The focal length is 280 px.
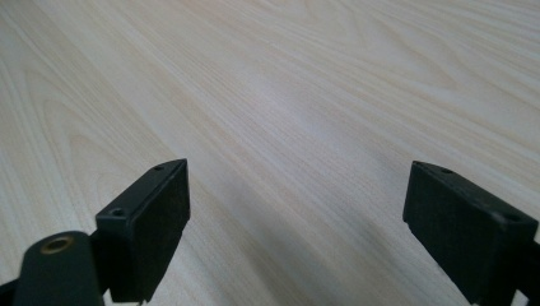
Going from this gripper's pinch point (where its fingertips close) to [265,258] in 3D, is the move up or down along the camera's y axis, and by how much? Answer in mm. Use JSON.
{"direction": "down", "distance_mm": 40}

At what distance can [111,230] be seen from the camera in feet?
0.202

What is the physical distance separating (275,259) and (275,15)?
0.527 ft

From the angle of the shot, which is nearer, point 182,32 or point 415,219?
point 415,219

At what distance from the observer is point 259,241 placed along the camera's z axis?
126 millimetres

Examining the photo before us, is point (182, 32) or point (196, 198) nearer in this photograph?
point (196, 198)

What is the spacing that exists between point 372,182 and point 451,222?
0.215ft

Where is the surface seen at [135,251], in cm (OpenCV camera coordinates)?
(-3.1, 2.3, 6.3)

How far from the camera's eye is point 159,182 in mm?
77

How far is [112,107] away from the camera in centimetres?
17.4

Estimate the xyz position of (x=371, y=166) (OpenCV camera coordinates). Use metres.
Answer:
(0.050, 0.007, 0.136)

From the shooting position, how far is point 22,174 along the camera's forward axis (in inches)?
6.29

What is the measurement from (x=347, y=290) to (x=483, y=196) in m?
0.071

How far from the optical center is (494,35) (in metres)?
0.163

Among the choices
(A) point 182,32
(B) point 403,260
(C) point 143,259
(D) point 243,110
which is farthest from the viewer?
(A) point 182,32

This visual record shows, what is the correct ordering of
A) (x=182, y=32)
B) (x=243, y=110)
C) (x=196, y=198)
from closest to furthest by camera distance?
(x=196, y=198) < (x=243, y=110) < (x=182, y=32)

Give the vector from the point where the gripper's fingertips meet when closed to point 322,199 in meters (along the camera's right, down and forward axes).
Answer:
(0.016, 0.016, 0.019)

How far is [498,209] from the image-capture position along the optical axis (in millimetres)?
57

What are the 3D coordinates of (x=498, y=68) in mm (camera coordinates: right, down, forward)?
(127, -47, 152)

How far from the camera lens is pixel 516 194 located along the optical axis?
0.122 m

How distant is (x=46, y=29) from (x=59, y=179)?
0.480 ft

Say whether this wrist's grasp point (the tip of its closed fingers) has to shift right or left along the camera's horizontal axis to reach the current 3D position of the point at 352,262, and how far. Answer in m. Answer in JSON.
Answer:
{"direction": "right", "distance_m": 0.026}

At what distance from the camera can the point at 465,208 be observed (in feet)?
0.206

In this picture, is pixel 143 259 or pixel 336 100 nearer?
pixel 143 259

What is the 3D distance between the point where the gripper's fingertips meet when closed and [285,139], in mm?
39

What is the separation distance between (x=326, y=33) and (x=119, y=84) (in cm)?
14.1

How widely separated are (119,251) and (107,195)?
0.322ft
